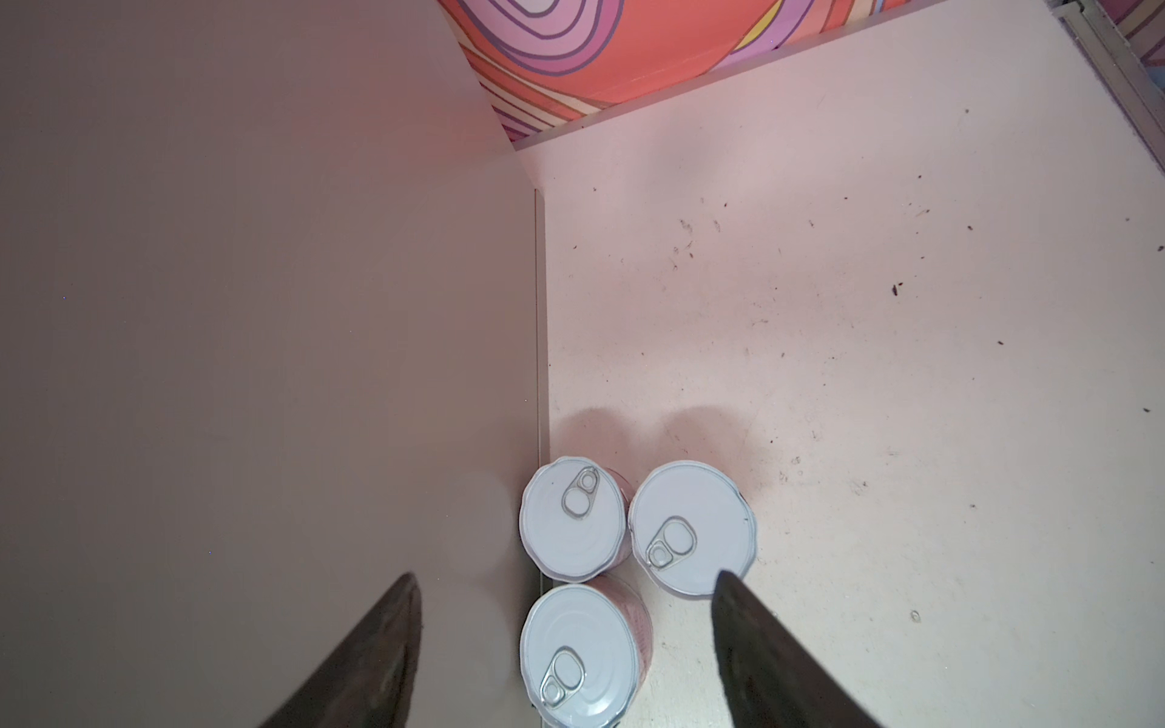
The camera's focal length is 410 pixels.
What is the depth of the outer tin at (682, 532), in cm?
24.7
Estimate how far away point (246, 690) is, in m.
0.11
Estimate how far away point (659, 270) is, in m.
0.38
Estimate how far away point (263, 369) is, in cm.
13.1
